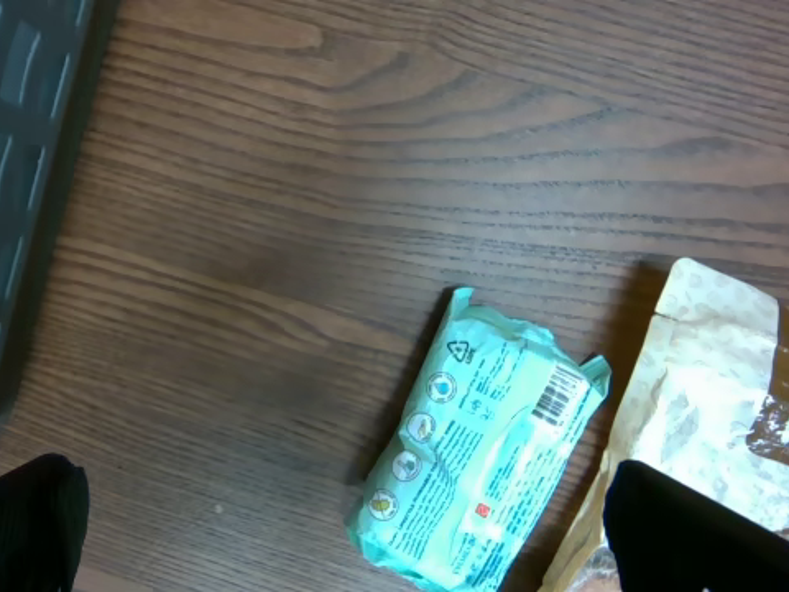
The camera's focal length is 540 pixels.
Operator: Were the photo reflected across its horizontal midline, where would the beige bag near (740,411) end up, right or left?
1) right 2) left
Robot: 1)
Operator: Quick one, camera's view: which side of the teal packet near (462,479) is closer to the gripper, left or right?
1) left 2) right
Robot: 1)
